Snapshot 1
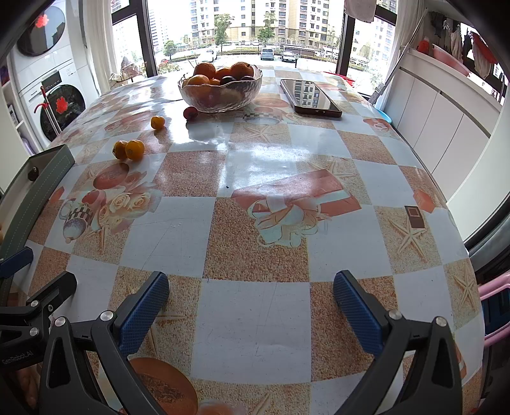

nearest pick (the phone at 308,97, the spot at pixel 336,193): the spot at pixel 336,193
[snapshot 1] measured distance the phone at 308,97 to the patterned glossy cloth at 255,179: 20.9 centimeters
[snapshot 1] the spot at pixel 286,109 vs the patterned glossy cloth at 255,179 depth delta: 8.5 centimeters
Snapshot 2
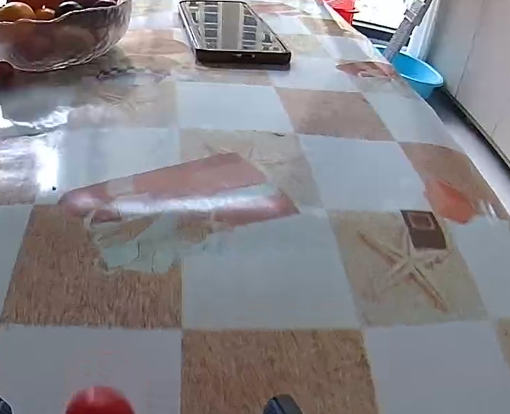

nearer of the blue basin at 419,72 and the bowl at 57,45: the bowl
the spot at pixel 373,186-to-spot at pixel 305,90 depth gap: 7.4 centimeters
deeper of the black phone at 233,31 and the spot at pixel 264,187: the black phone at 233,31
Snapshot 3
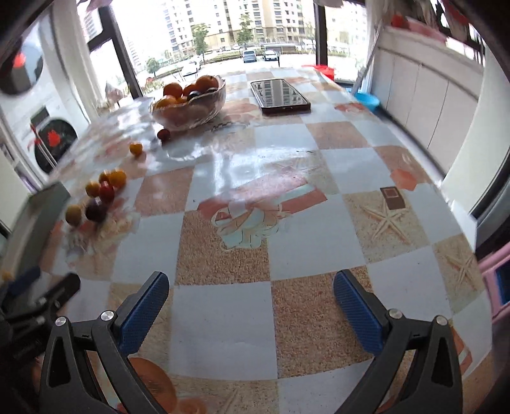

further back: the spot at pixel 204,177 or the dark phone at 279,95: the dark phone at 279,95
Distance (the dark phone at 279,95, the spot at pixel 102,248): 32.3 centimeters
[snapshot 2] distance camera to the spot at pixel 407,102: 30.3 centimeters
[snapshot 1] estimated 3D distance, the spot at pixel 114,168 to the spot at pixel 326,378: 26.7 centimeters
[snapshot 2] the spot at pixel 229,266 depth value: 16.1 centimeters
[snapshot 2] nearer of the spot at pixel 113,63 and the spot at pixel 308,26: the spot at pixel 113,63
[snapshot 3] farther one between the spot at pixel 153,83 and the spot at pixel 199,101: the spot at pixel 153,83
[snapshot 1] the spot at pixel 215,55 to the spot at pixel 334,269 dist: 365.4 centimeters
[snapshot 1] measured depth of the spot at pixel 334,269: 11.6 centimeters
